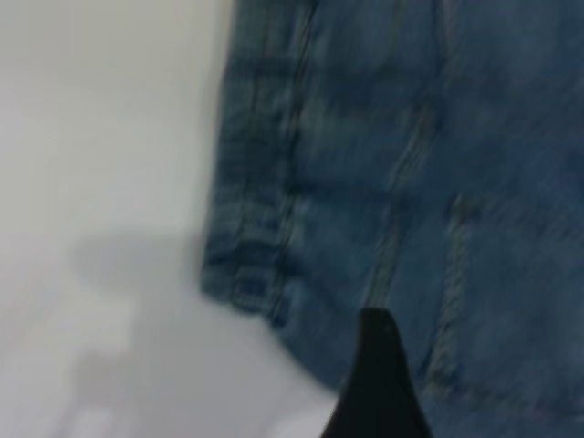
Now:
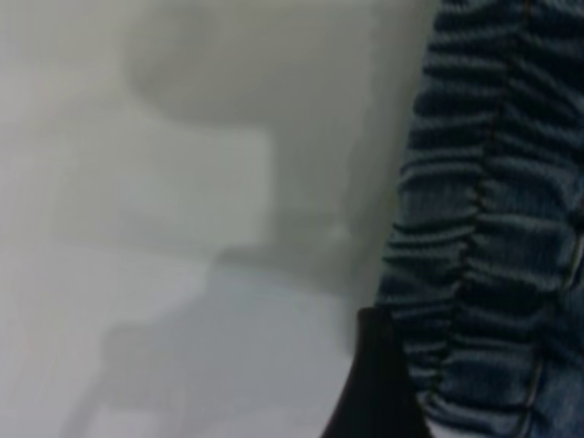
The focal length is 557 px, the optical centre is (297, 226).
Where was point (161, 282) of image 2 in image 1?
[108, 260]
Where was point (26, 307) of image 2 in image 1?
[40, 273]
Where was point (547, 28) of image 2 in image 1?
[274, 148]
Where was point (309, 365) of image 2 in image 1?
[181, 301]
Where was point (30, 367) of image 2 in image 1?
[39, 304]
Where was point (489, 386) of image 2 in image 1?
[261, 295]
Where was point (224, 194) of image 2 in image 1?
[139, 218]
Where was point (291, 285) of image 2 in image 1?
[172, 260]
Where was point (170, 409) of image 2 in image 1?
[110, 326]
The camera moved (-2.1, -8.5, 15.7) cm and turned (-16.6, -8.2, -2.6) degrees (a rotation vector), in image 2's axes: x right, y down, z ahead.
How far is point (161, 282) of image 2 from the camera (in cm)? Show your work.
Same point in image 1: (108, 260)
Lens distortion: small
Without the rotation = (108, 260) rotated by (16.6, 8.2, 2.6) degrees = (192, 91)
Parallax in y = 91 - 282 = -191 px
Pixels from centre = 91 - 226 = -135 px
Depth = (focal length * move down - pixels from centre * move ahead) / parallax = (557 * (-8.5) - (-135) * 15.7) / (-191) = (-4734.5 - (-2119.5)) / (-191) = -2615 / (-191) = 13.7 cm
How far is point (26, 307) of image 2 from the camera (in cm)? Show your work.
Same point in image 1: (40, 273)
Lens distortion: small
Without the rotation = (40, 273) rotated by (16.6, 8.2, 2.6) degrees = (129, 102)
Parallax in y = 102 - 307 = -205 px
Pixels from centre = 102 - 226 = -124 px
Depth = (focal length * move down - pixels from centre * move ahead) / parallax = (557 * (-8.5) - (-124) * 15.7) / (-205) = (-4734.5 - (-1946.8)) / (-205) = -2787.7 / (-205) = 13.6 cm
